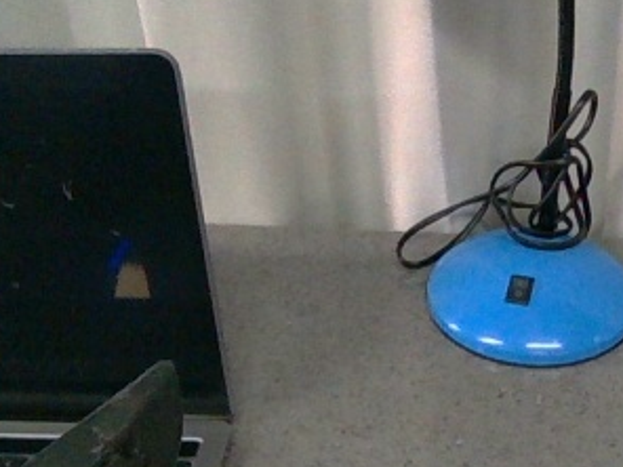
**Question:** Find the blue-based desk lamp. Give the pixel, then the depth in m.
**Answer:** <535, 295>, 0.51 m

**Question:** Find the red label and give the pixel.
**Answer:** There isn't a red label in this view.

